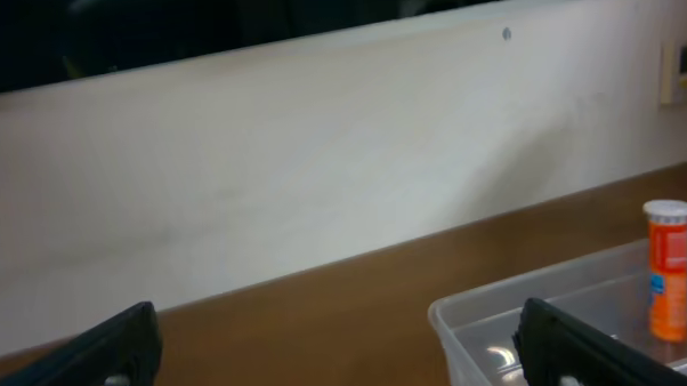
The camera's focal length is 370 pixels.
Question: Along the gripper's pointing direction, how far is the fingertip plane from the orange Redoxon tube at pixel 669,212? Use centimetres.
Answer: In the pointing direction, the distance still to close between the jaws and the orange Redoxon tube at pixel 669,212 is 22.4 centimetres.

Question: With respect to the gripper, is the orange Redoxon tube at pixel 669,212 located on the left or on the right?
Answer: With respect to the fingers, the orange Redoxon tube at pixel 669,212 is located on the right.

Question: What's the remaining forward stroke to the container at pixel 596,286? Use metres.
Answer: Along the gripper's pointing direction, the container at pixel 596,286 lies ahead of the fingertips by 0.215 metres.

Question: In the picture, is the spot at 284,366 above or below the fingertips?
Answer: In the picture, the spot at 284,366 is below the fingertips.

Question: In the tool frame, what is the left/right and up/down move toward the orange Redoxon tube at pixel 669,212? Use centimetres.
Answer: In the end effector's frame, pointing the fingers straight at the orange Redoxon tube at pixel 669,212 calls for a shift of 30.2 centimetres right and 9.6 centimetres down.

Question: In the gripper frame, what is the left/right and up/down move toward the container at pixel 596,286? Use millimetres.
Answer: To center the container at pixel 596,286 on the tool axis, the gripper moves 253 millimetres right and 175 millimetres down.

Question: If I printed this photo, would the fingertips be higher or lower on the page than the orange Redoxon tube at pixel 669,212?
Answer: The fingertips are lower in the photo.

